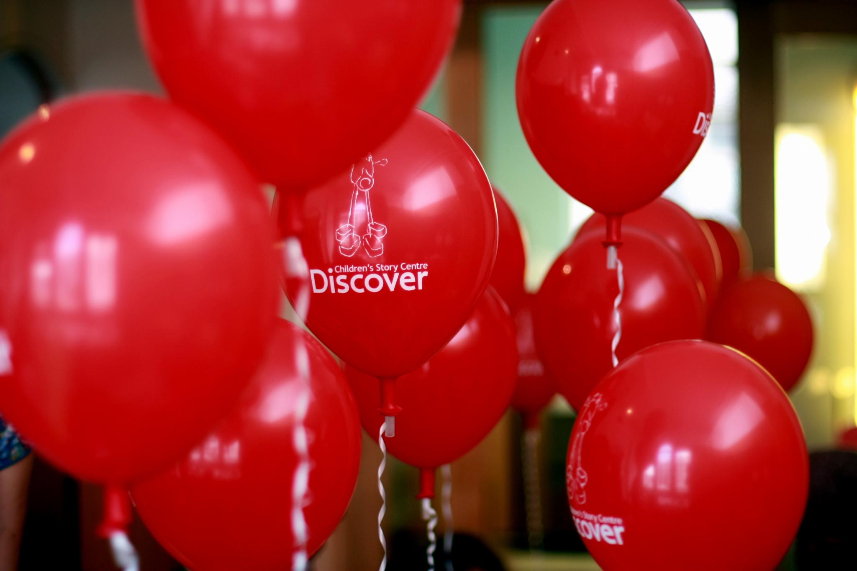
> Tell me how wide the balloon with discover logo at (396, 251) is. Measure in m.
0.26 m
> The balloon neck at (389, 405) — how wide is it in reality (m)?
0.02 m
> Counting whichever dimension is longest, which is bigger, the white discover logo at (369, 280) or the balloon neck at (389, 405)?
the white discover logo
